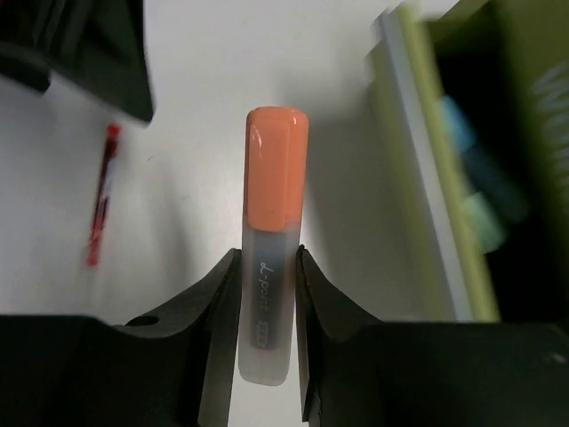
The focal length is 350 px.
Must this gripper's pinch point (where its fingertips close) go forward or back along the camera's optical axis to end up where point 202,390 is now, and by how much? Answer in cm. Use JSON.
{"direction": "back", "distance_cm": 8.0}

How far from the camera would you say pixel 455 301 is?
0.20m

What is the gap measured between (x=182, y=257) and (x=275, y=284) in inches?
6.72

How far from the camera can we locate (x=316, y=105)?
0.33m

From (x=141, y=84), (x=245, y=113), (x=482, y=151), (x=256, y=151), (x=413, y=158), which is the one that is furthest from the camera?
(x=245, y=113)

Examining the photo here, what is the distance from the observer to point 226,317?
9.5 centimetres

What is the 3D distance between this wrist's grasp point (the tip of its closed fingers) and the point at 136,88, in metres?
0.12

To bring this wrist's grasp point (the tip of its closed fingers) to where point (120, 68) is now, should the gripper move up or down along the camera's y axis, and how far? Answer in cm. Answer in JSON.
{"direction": "up", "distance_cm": 8.9}

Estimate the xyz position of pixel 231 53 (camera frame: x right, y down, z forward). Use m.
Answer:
(-0.049, -0.150, 0.316)

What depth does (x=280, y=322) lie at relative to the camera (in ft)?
0.46

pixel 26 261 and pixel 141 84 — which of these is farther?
pixel 26 261

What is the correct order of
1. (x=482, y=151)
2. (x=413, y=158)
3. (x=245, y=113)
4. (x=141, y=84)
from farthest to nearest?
(x=245, y=113), (x=482, y=151), (x=413, y=158), (x=141, y=84)

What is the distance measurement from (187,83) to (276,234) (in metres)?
0.23

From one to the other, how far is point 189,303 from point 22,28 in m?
0.12

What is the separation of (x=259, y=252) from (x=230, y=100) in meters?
0.22

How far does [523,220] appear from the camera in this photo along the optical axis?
10.35 inches

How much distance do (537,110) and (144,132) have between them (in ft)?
0.92

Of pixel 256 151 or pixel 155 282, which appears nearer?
pixel 256 151

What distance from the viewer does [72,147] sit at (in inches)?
10.76

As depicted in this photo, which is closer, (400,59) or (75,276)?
(400,59)

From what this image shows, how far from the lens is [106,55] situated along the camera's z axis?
0.510 feet

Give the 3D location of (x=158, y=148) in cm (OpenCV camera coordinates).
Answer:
(-10.6, -5.9, 29.1)

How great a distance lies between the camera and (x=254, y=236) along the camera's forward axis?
0.13m

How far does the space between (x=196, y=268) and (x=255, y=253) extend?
0.553 feet

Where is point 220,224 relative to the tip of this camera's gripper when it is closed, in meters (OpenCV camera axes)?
(-0.049, -0.012, 0.149)

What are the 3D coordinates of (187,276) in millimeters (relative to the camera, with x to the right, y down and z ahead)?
(-80, 47, 286)

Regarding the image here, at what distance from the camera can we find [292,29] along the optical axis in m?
0.33
